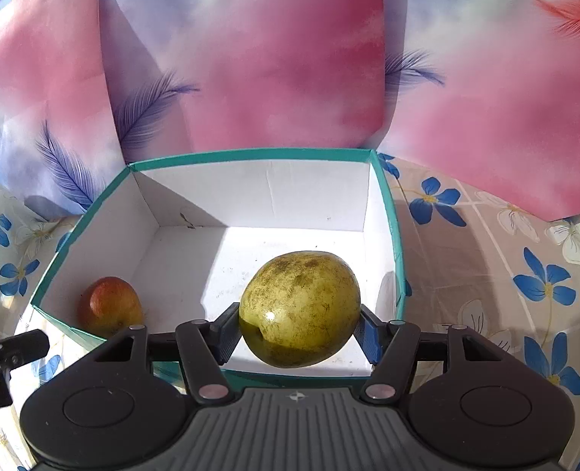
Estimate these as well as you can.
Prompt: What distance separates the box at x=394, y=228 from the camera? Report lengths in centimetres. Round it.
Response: 18cm

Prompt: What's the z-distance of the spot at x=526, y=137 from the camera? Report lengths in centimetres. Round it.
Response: 26cm

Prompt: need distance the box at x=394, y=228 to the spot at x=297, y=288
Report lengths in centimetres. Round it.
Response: 10cm

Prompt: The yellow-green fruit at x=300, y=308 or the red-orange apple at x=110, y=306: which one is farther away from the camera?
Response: the red-orange apple

